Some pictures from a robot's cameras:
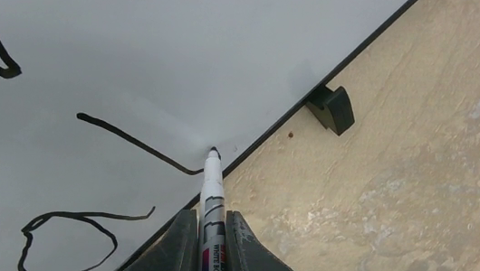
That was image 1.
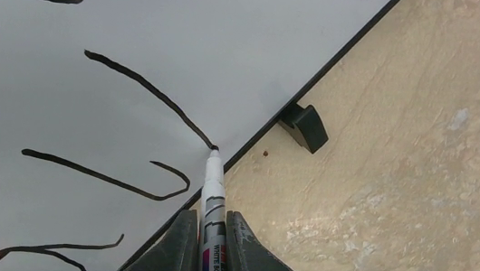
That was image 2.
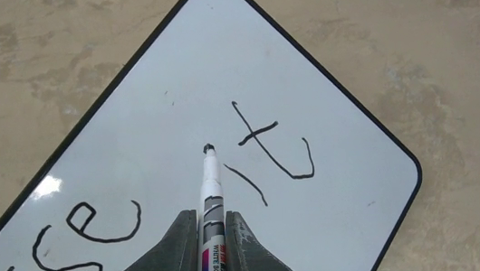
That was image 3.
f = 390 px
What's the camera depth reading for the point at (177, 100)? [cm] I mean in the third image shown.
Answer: The depth is 31.4 centimeters.
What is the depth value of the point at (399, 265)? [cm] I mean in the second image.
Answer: The depth is 25.2 centimeters.
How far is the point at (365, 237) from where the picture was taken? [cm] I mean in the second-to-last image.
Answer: Depth: 24.8 centimeters.
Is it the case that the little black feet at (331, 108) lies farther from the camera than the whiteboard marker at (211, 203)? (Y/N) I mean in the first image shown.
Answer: Y.
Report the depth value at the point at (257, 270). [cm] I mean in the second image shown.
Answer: Its depth is about 8.6 centimeters.
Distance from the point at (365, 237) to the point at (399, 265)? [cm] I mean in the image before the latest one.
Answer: It comes to 3.0 centimeters.
